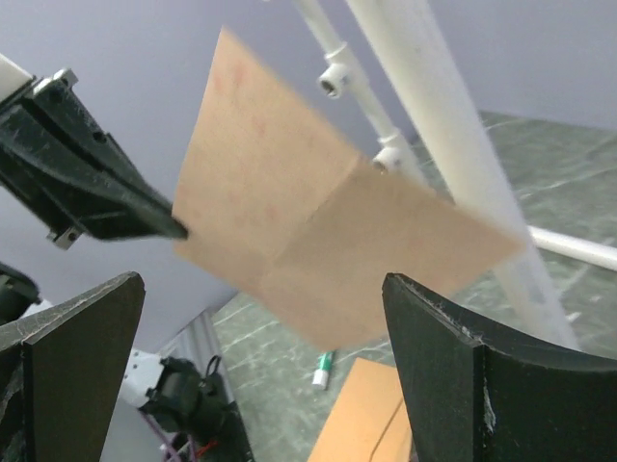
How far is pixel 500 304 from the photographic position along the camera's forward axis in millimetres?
548

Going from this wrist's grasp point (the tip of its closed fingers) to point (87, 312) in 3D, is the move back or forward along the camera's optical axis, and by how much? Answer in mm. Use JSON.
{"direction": "back", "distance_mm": 45}

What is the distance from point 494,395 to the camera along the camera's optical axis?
0.247ft

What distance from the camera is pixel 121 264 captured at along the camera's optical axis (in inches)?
31.77

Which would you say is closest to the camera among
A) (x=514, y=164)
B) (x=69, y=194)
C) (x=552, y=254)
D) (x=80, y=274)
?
(x=69, y=194)

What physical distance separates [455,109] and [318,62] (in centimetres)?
69.4

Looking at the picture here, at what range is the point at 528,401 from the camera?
0.214ft

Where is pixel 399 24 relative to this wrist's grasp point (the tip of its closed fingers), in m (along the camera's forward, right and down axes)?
(0.008, 0.050, -0.095)

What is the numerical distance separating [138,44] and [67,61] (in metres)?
0.12

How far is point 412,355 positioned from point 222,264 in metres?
0.18

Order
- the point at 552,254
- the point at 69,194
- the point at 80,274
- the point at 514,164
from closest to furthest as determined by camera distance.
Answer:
1. the point at 69,194
2. the point at 552,254
3. the point at 514,164
4. the point at 80,274

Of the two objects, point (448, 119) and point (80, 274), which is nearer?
point (448, 119)

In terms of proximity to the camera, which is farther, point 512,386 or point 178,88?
point 178,88

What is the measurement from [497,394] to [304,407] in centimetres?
57.4

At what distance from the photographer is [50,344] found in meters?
0.09

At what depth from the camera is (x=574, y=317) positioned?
1.600 feet

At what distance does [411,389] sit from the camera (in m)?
0.12

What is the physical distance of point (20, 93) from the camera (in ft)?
0.77

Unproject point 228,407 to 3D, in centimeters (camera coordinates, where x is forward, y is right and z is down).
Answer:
(67.1, -13.2, 28.7)

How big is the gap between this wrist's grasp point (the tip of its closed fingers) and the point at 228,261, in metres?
0.12

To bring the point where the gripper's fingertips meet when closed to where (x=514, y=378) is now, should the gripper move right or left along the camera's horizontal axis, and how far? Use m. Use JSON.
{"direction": "right", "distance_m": 0.049}

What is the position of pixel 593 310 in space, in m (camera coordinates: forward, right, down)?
(0.482, 0.314, 0.088)

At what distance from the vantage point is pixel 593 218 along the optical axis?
1.835 ft

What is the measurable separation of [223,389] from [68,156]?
1.869 feet

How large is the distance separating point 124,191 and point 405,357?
19.8 cm

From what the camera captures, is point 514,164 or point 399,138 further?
point 514,164

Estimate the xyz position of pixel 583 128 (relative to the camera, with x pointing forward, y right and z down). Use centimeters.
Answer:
(67.8, 42.8, -16.0)
